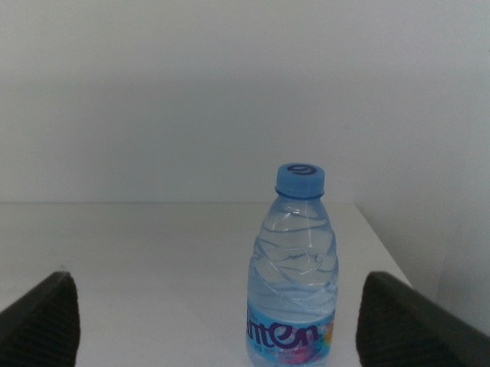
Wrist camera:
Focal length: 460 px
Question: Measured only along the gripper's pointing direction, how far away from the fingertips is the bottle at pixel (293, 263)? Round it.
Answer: 17 centimetres

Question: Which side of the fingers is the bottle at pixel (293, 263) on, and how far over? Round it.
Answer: 6 centimetres to the right

